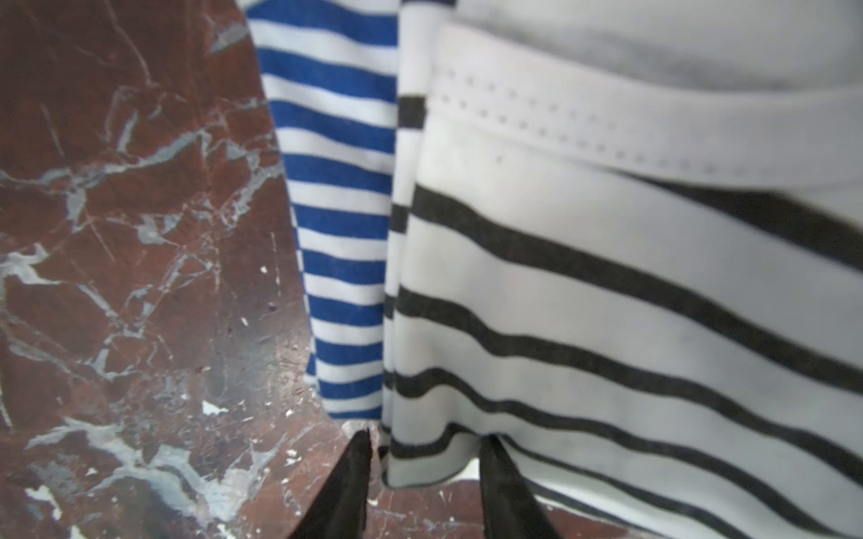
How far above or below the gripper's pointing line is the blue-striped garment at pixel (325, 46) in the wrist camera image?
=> 3.9 inches up
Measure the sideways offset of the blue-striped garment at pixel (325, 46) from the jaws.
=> 0.8 inches to the left
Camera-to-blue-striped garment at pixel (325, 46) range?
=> 2.3 inches
